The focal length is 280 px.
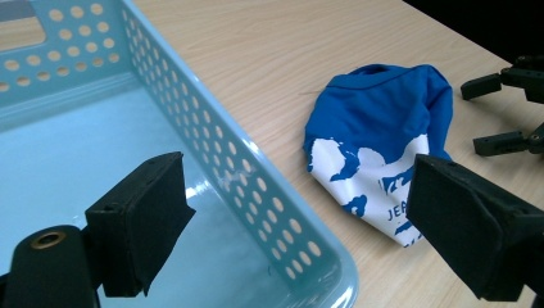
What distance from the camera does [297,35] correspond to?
1.287 ft

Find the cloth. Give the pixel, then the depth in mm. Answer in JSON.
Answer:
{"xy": [377, 121], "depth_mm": 250}

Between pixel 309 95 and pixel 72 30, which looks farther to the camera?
pixel 309 95

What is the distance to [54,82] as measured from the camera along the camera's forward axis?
254mm

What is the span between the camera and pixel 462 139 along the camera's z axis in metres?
0.319

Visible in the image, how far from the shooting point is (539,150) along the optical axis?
266 millimetres

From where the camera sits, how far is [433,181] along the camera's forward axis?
3.28 inches

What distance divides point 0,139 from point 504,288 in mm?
323

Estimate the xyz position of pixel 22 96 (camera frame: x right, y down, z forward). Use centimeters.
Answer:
(-22.1, -5.1, 24.5)

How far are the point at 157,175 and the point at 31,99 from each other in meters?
0.258

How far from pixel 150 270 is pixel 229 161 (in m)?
0.116

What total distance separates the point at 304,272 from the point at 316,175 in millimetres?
87

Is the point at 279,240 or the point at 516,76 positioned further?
the point at 516,76

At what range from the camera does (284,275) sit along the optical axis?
0.190 metres

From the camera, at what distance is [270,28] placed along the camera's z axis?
1.280 ft

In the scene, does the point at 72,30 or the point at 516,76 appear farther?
the point at 516,76

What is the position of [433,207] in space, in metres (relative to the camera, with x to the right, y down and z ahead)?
(0.049, 0.016, 0.084)

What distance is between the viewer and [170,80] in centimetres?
21.3
